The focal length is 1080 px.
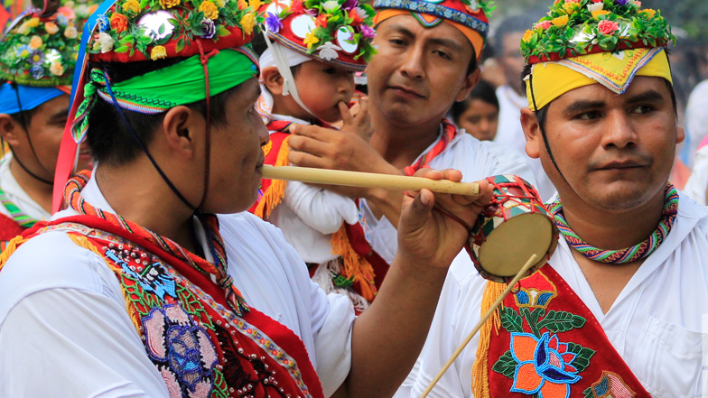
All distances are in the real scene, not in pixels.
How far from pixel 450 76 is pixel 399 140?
31 centimetres

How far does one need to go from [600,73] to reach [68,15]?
7.53 ft

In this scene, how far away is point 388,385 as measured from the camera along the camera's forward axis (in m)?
2.50

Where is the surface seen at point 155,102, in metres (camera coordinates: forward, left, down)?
(2.14, 0.39, -0.19)

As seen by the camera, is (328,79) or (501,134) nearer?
(328,79)

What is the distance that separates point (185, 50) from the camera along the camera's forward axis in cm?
214

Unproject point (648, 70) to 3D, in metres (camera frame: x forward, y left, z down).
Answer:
(2.74, -0.76, -0.33)

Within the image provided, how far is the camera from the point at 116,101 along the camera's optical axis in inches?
85.5

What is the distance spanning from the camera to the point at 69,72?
13.0ft

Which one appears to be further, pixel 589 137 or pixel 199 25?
pixel 589 137

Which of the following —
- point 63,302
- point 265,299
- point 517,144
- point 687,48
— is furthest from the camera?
point 687,48

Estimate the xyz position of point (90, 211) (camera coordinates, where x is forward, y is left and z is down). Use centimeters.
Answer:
(213, 51, 2)

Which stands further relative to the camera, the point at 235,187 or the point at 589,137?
the point at 589,137

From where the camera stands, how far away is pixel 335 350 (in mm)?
2505

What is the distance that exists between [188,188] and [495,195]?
66 cm

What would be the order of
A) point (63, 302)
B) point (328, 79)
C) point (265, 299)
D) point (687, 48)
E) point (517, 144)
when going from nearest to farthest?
point (63, 302), point (265, 299), point (328, 79), point (517, 144), point (687, 48)

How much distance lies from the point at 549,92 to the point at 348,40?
0.96 m

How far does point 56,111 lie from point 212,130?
6.82ft

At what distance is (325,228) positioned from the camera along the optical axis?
11.9 ft

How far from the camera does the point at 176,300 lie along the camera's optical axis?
2107 mm

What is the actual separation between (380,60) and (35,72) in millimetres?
1267

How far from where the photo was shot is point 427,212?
7.42 ft

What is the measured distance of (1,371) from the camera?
76.9 inches
